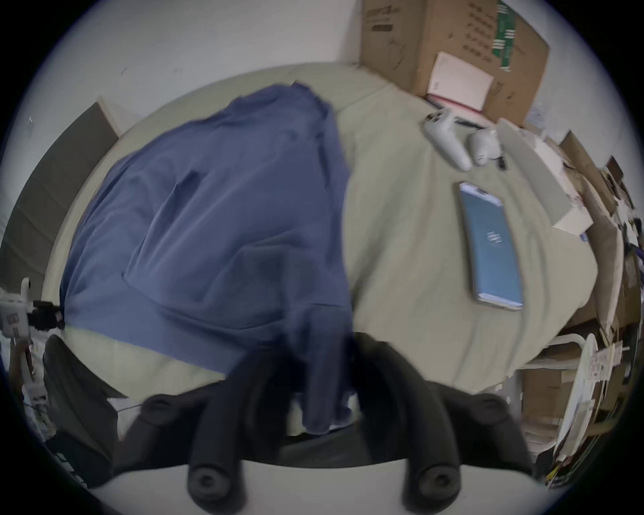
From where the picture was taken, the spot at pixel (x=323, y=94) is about 295 millimeters away.
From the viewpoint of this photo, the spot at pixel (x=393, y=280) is 131 millimeters away.
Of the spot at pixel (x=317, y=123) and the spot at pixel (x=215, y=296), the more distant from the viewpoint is the spot at pixel (x=317, y=123).
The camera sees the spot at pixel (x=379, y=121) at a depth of 238 millimeters.
